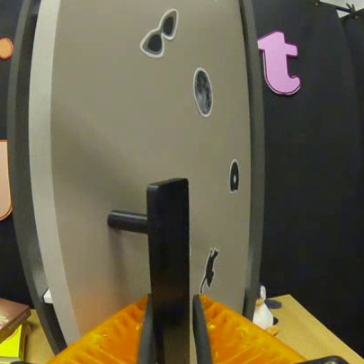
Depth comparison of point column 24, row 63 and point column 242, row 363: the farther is point column 24, row 63.
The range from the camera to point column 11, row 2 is 0.732 m.
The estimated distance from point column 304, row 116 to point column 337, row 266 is 0.686 m.
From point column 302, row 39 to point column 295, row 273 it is 1.023 m.
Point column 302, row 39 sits 0.930 m from the camera.
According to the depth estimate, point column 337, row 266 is 1.024 m from the camera.
